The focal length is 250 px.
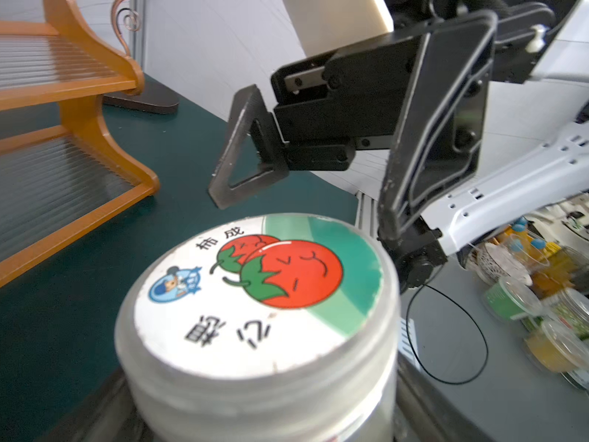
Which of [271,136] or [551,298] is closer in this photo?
[271,136]

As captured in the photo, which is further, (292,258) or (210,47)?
(210,47)

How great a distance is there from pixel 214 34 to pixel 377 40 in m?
0.622

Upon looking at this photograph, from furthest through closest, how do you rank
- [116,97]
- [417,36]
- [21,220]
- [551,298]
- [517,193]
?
1. [551,298]
2. [116,97]
3. [517,193]
4. [21,220]
5. [417,36]

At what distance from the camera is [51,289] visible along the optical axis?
0.236 metres

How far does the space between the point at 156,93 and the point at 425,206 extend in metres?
0.642

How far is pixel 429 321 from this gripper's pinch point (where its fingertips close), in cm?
46.1

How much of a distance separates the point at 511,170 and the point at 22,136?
0.690 meters

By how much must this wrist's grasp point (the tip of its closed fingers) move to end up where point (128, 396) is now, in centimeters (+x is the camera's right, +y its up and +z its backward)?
(-3.8, -0.1, 2.7)

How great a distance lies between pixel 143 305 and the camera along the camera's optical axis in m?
0.065

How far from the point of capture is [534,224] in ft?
2.282

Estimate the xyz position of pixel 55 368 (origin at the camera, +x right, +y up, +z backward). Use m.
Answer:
(-0.215, -0.124, -0.203)

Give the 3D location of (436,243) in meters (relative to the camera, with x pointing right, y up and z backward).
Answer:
(0.192, -0.028, -0.364)

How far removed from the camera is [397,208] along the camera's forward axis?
10.1cm

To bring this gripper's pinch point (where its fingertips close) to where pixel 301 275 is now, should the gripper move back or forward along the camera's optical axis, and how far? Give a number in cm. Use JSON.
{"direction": "back", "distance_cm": 2.5}

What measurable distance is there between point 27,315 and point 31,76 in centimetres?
22.0

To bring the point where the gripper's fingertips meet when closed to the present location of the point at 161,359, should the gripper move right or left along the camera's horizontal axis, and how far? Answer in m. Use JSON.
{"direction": "left", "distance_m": 0.019}

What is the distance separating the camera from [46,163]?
316 mm

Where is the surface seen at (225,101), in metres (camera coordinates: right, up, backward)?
(-0.195, 0.311, -0.662)

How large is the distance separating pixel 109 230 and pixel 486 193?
1.672ft

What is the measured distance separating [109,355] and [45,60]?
0.303m

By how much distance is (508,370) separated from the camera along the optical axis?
472 mm

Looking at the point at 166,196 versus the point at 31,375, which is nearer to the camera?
the point at 31,375

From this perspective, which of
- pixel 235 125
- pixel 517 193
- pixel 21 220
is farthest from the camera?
pixel 517 193

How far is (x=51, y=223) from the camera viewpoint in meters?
0.272

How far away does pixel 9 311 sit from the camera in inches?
8.25

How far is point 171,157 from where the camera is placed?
45.5 centimetres
